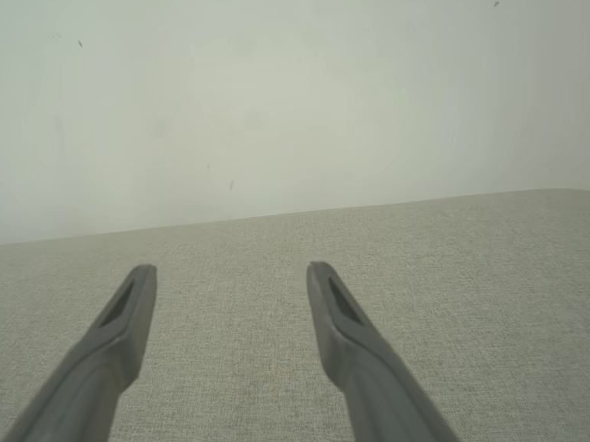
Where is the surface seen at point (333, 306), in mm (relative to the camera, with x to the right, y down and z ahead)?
(10, 21, 92)

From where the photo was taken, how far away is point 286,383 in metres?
0.224

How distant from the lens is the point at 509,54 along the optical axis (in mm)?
570

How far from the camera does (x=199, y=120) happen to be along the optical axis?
605 millimetres

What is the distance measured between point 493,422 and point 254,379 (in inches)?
5.27

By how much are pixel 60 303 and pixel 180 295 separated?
0.393 ft

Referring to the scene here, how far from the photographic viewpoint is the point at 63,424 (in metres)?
0.055

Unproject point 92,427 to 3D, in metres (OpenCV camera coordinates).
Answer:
(-0.037, 0.038, 0.060)

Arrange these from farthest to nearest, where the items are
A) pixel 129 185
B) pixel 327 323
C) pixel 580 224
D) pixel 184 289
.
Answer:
pixel 129 185 → pixel 580 224 → pixel 184 289 → pixel 327 323

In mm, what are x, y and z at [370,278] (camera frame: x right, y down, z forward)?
(63, 48, 319)

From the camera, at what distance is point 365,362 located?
0.078 m

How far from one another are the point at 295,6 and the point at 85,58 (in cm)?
32.7

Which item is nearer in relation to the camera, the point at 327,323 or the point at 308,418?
the point at 327,323

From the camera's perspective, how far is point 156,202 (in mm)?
653

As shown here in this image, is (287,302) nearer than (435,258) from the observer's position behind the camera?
Yes

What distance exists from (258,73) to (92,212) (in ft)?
1.266

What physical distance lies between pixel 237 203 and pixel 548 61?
487mm

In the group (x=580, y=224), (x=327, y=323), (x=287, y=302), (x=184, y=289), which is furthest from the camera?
(x=580, y=224)

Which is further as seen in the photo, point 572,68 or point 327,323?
point 572,68

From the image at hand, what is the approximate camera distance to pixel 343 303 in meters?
0.095

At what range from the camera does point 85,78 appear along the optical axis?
58.2 cm

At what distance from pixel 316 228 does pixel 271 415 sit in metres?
0.246

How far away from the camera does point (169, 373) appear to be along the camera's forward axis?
236mm
